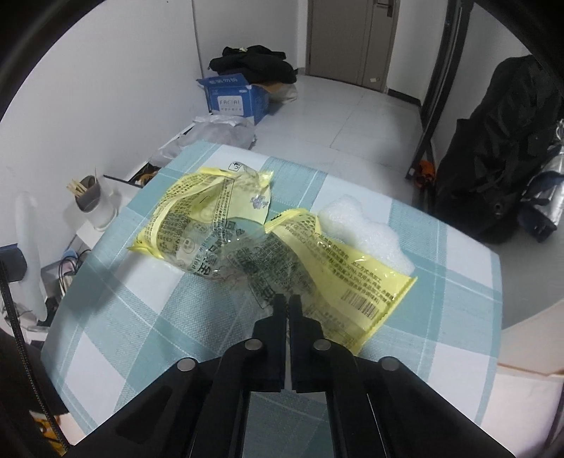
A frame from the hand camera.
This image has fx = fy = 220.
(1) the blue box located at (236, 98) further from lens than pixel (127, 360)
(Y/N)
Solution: Y
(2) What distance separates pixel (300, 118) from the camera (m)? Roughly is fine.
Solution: ~1.16m
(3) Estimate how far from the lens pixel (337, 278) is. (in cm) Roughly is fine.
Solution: ~14cm
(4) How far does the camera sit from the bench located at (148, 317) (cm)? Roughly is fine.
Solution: ~15cm
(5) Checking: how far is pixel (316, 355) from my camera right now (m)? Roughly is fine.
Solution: ~0.07m
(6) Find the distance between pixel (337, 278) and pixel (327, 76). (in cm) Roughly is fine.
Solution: ~242cm
